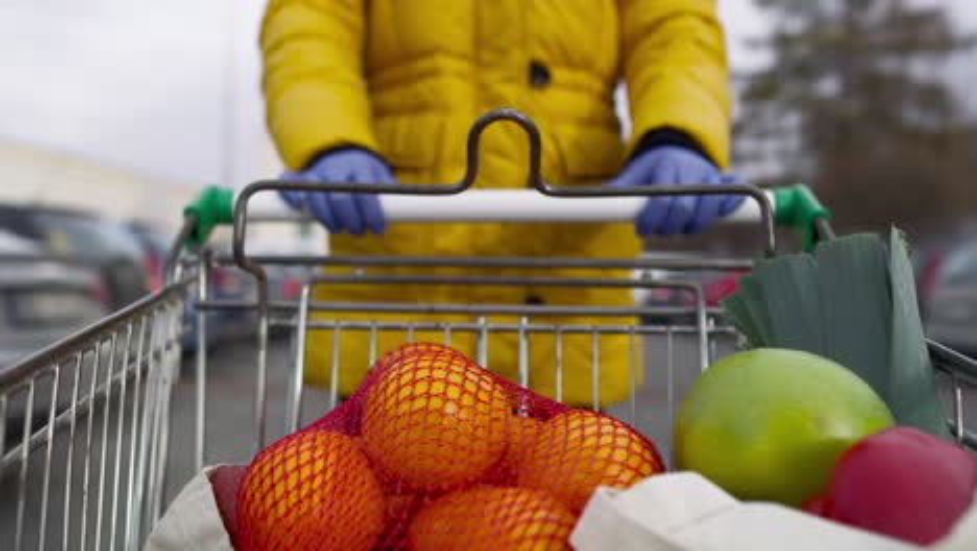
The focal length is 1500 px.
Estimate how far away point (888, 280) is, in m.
1.00
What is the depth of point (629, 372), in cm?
143.1
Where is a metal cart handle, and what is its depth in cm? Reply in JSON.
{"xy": [516, 207], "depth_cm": 116.1}
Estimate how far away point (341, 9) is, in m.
1.40
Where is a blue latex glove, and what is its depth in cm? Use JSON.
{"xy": [675, 205], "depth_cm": 119.8}
